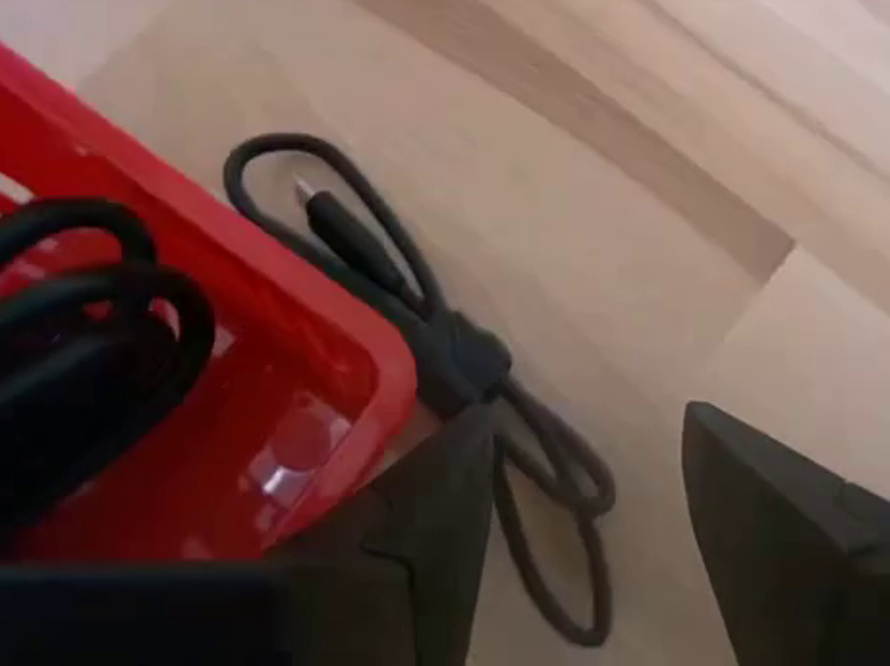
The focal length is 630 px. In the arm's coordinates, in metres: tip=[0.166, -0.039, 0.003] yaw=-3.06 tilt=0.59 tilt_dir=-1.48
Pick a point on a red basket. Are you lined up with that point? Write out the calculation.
Red basket: at (271, 443)
Spot straight below the gripper: (586, 434)
Gap right in the image ≈ -0.065 m
Gap up in the image ≈ -0.002 m
Image right, in the arm's axes = (cos(yaw), sin(yaw)) = (cos(-3.06), sin(-3.06)) = (-0.997, -0.082)
Image up, in the arm's axes = (-sin(yaw), cos(yaw)) = (0.082, -0.997)
Move = gap right × image right + gap up × image up = -0.065 × (-0.997, -0.082) + (-0.002) × (0.082, -0.997) = (0.065, 0.007) m
Goal = tip + move = (0.166, -0.039) + (0.065, 0.007) = (0.231, -0.032) m
Length of the move = √(0.065² + 0.007²) = 0.065 m
Lined up (within 0.02 m)? 0.065 ≥ 0.02, so no
